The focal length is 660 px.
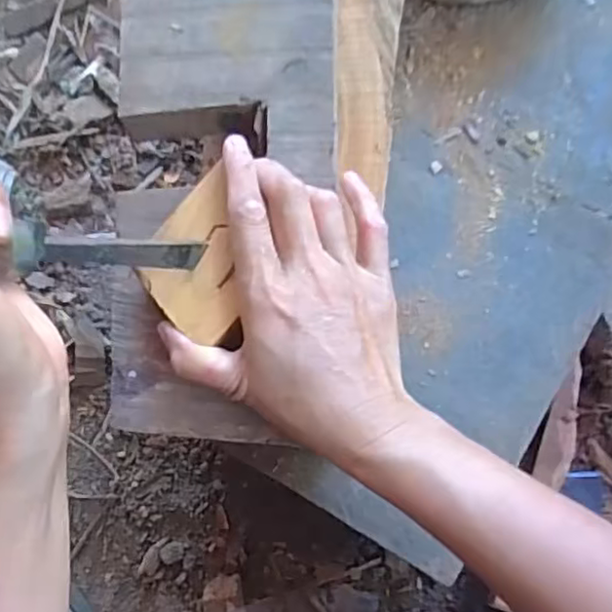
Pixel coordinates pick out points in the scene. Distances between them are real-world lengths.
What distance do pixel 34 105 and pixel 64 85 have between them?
0.03 metres

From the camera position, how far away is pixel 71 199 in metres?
0.59

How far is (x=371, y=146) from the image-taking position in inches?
16.31

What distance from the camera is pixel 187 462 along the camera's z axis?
55.3 cm

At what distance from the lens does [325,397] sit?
0.31 meters

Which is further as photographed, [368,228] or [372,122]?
[372,122]

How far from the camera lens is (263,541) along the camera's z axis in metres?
0.53

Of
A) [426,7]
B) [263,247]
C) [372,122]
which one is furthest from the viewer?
[426,7]

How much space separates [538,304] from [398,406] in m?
0.17

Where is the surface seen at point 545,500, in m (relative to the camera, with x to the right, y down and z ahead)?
(0.097, 0.083, 0.275)

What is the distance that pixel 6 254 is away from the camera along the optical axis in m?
0.21

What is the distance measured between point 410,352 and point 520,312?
0.237 feet

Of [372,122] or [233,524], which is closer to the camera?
[372,122]

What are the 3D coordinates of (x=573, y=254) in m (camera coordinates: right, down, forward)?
(0.164, -0.027, 0.443)

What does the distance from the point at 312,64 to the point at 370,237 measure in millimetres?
110

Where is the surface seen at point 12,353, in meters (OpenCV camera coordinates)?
(-0.087, 0.015, 0.183)

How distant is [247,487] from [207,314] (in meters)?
0.25

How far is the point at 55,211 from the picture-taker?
1.944ft

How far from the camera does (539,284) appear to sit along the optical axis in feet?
1.45

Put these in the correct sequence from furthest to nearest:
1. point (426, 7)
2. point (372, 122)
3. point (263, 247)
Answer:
point (426, 7) → point (372, 122) → point (263, 247)

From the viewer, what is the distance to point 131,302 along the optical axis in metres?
0.37

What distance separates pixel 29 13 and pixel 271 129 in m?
0.38
